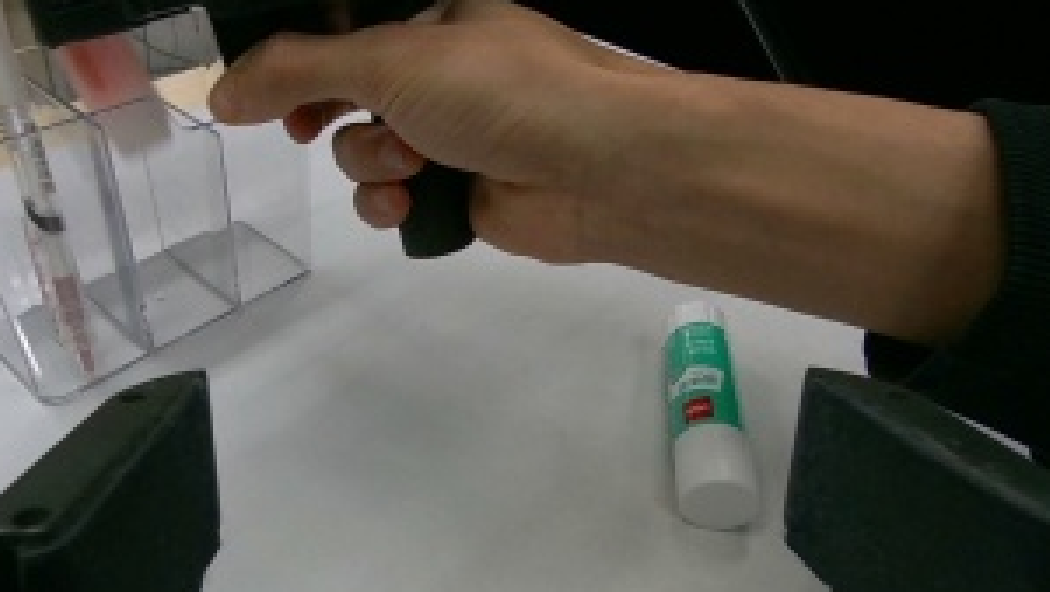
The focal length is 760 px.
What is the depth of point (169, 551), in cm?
8.4
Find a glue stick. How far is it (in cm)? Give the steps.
Pixel: (708, 439)
Opposite edges: (668, 419), (738, 412)
Apparent span = √((738 - 668)² + (419 - 412)²) = 70 px
Actual span ≈ 2.4 cm
Distance from the camera = focal length · actual span / apparent span = 760 · 2.4 / 70 = 26.1 cm
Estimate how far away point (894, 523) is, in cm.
7.7
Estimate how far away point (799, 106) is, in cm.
18.0
